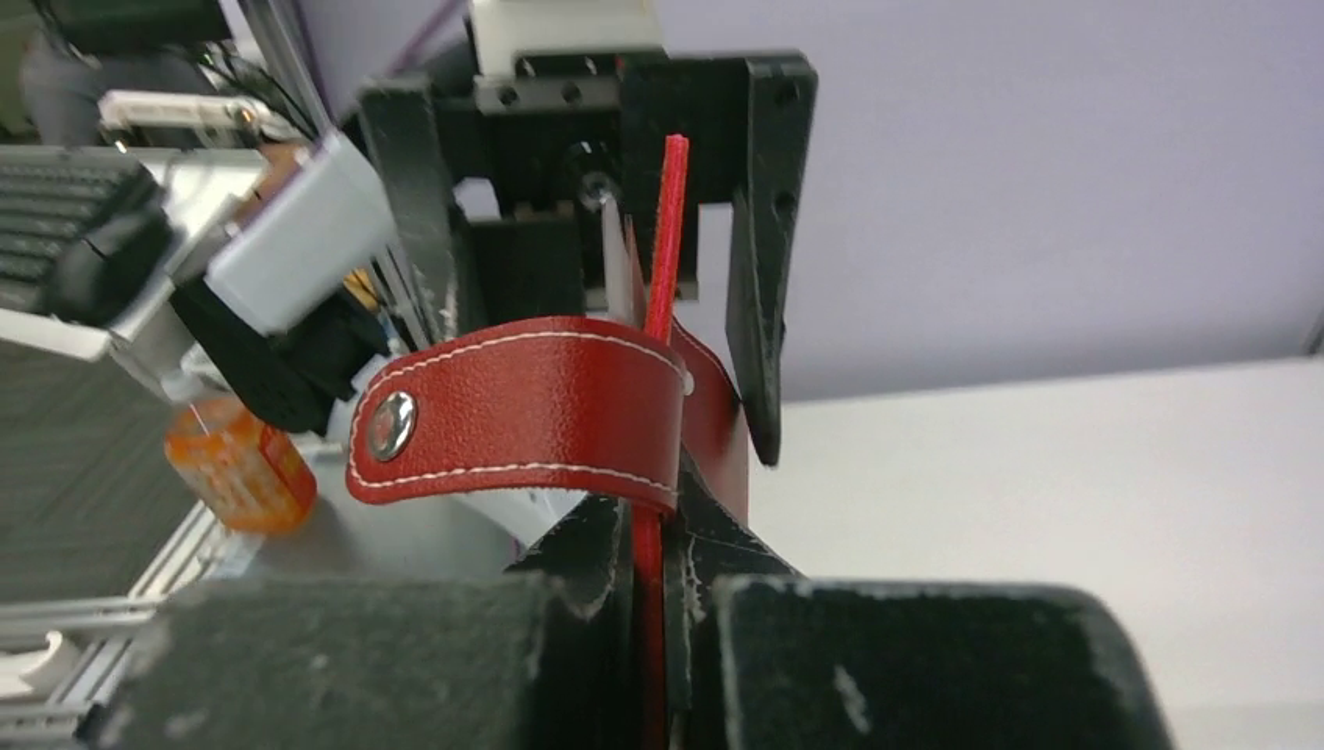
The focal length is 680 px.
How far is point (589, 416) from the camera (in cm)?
8.5
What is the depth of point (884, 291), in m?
0.742
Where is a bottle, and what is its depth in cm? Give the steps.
Pixel: (236, 460)
Edge pixels: (165, 378), (296, 527)
Size in pixels = √((296 - 165)² + (527 - 378)²) = 198 px
Physical size ≈ 20.4 cm
Depth = focal length · physical size / size in pixels = 680 · 20.4 / 198 = 70.1 cm
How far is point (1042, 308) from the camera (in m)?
0.742
